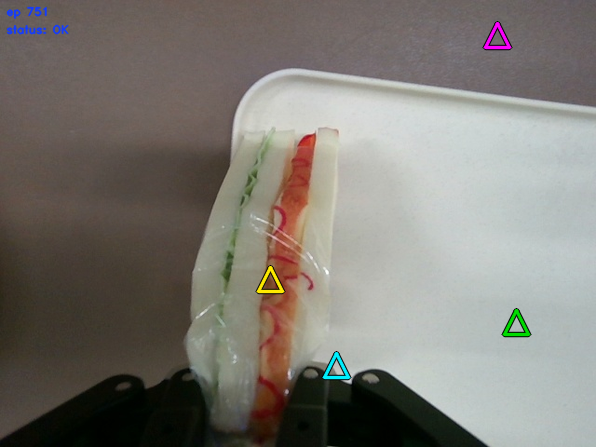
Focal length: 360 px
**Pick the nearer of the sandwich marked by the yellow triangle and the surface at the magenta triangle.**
sandwich marked by the yellow triangle

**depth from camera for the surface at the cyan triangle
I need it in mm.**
257

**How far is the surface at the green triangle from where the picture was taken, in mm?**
238

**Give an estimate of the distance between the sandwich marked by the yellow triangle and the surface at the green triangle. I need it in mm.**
190

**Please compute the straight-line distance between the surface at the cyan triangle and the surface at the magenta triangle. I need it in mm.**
226

